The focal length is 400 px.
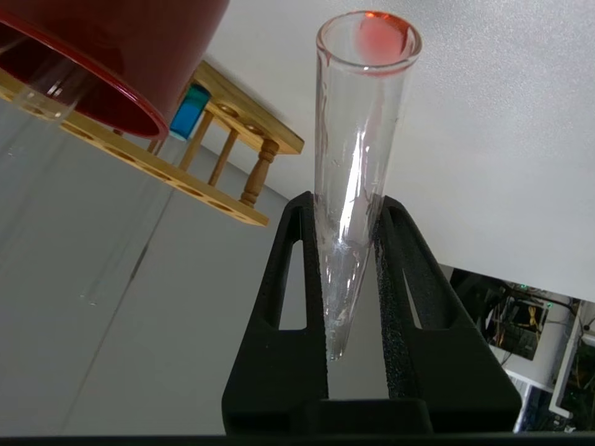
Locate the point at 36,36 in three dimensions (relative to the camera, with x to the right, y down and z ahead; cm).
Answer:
(-7.2, -5.1, 11.1)

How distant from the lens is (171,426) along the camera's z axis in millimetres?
586

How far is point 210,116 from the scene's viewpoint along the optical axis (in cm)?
35.4

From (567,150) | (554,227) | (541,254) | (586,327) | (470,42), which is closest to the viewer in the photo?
(470,42)

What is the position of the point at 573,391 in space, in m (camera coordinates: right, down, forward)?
(1.739, 1.059, 2.440)

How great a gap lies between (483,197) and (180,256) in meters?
0.40

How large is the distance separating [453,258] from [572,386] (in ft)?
8.41

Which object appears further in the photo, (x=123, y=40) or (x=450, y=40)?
(x=450, y=40)

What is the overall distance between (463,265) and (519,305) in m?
2.33

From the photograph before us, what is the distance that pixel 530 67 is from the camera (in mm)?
168

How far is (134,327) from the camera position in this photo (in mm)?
534

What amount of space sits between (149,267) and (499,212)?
0.43 metres

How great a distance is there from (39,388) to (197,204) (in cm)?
28.6

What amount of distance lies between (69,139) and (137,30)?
15.10 inches

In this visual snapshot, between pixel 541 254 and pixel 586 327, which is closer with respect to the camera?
pixel 541 254

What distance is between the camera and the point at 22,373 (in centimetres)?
46.2

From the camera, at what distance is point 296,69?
0.827 ft

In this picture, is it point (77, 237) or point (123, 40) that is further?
point (77, 237)

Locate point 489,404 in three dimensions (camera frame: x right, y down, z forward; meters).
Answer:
(0.032, 0.030, 0.065)

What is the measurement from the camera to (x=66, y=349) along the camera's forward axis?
48.7 centimetres

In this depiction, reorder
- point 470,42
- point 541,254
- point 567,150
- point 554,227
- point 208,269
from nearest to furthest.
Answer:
1. point 470,42
2. point 567,150
3. point 554,227
4. point 541,254
5. point 208,269

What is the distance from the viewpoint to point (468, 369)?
7.1 cm

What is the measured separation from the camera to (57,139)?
17.40 inches
